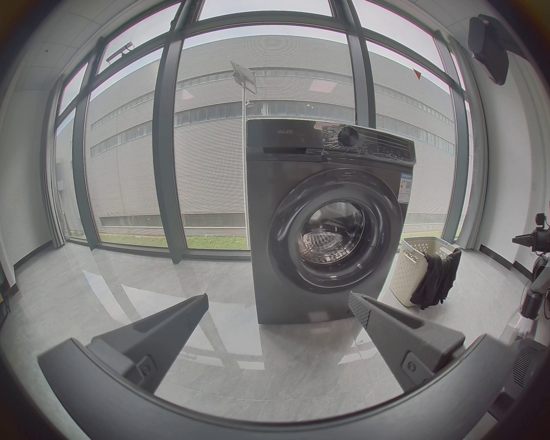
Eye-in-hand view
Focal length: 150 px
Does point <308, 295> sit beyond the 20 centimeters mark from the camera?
Yes.
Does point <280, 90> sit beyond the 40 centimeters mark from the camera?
Yes.
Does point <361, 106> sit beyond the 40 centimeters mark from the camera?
Yes.
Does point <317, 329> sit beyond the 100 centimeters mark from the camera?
No.
